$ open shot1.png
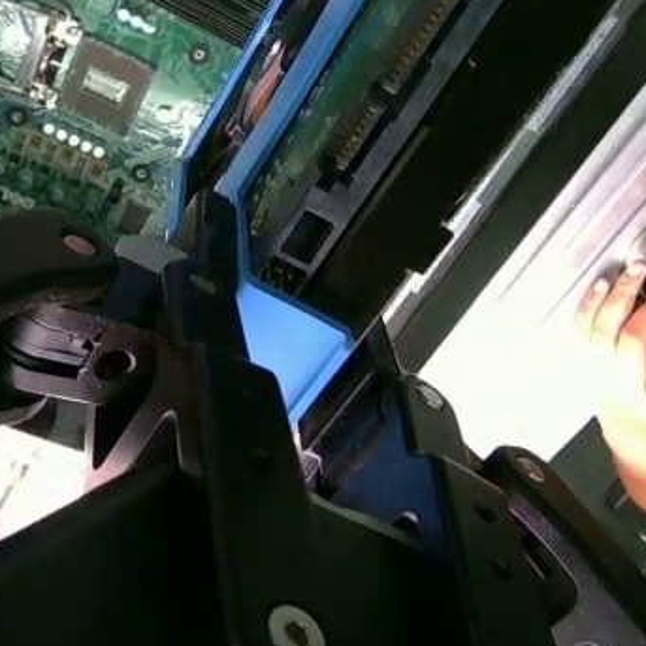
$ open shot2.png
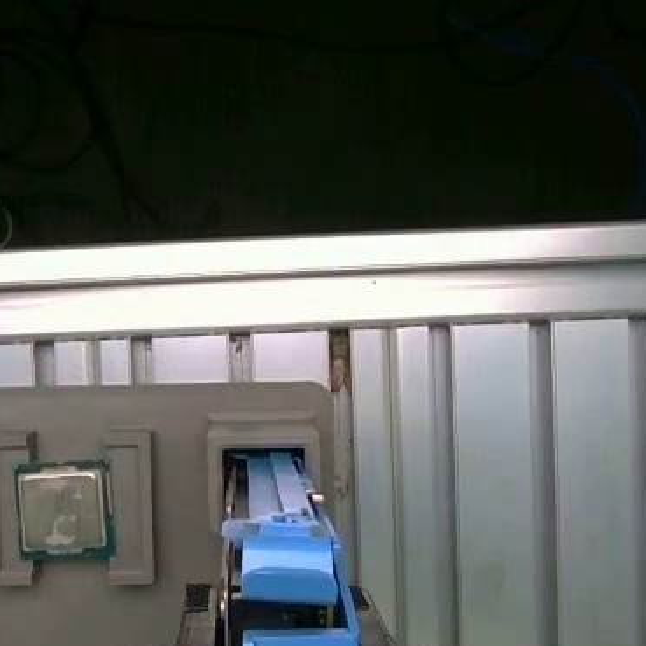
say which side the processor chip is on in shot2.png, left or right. left
